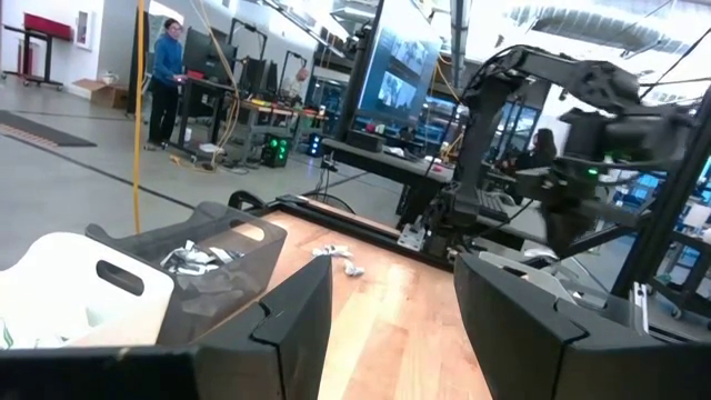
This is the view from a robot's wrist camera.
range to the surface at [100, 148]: 3.8 m
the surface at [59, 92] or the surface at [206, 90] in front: The surface at [206, 90]
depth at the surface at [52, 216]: 2.2 m
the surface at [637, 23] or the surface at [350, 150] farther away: The surface at [637, 23]
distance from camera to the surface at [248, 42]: 5.0 m
